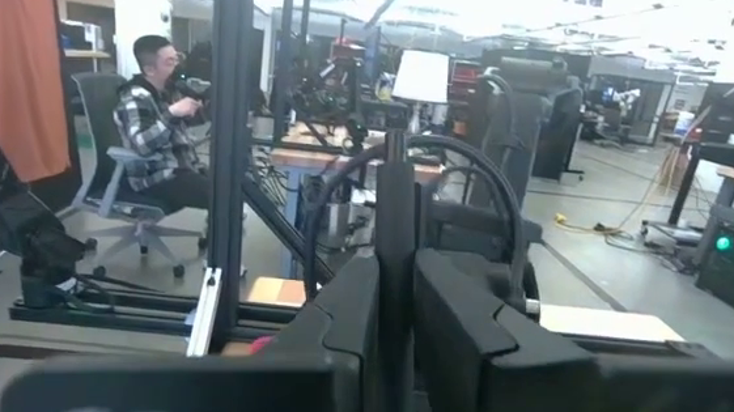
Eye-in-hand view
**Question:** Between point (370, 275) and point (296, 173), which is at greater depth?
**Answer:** Point (296, 173).

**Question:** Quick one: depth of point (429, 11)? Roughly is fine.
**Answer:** 4.5 meters.

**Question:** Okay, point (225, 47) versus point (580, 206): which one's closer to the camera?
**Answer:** Point (225, 47).

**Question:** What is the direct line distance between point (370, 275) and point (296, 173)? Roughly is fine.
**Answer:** 1.7 meters.

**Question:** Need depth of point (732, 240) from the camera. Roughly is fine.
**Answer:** 3.1 meters.

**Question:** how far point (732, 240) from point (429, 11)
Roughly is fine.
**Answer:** 3.4 meters.

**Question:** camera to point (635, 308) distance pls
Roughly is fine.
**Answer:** 2.7 meters.

